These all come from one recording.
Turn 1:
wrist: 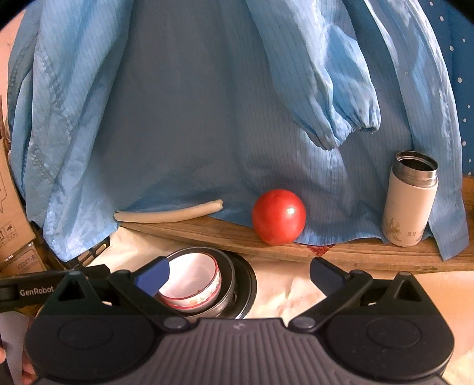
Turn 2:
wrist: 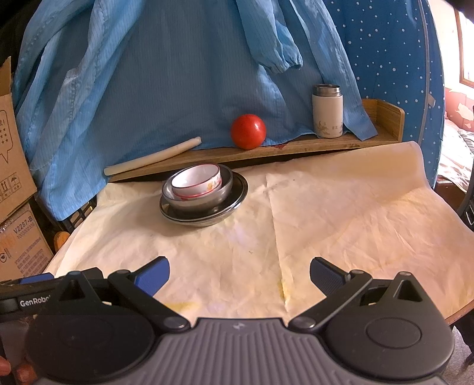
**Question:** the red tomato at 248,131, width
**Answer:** 6.8 centimetres

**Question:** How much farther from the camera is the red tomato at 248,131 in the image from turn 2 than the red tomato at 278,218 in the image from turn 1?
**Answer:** 13.7 centimetres

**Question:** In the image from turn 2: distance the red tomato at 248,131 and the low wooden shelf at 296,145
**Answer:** 9.7 centimetres

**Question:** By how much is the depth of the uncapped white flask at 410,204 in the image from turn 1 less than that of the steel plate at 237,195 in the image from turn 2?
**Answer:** 16.4 centimetres

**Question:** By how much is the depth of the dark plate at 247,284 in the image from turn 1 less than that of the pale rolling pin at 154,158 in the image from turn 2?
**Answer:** 15.9 centimetres

